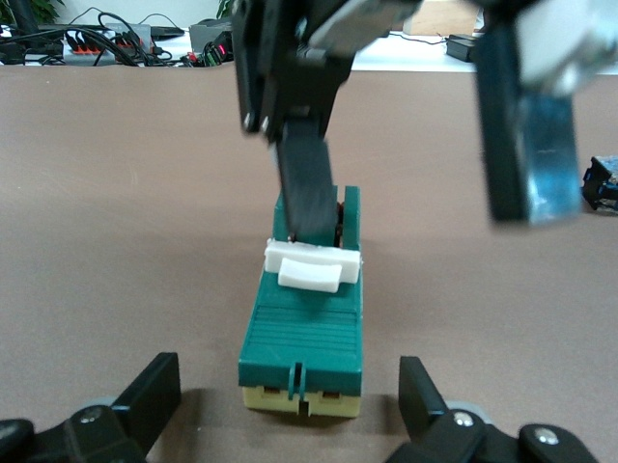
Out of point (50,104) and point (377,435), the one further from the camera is point (50,104).
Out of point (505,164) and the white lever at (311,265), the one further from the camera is the white lever at (311,265).
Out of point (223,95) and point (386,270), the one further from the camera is point (223,95).
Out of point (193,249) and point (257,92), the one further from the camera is point (193,249).
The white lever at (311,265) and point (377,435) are 7 centimetres apart.
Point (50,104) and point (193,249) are 39 centimetres apart.
